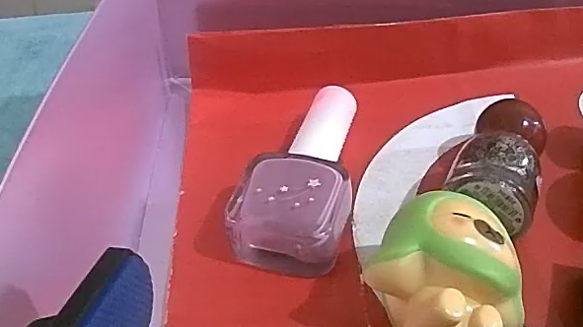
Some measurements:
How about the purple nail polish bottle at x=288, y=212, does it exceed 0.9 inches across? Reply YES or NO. YES
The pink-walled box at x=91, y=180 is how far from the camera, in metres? 0.162 metres, roughly.
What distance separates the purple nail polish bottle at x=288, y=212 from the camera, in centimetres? About 18.2 centimetres from the camera.
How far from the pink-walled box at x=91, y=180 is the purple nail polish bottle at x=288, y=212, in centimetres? Just about 6.0 centimetres.
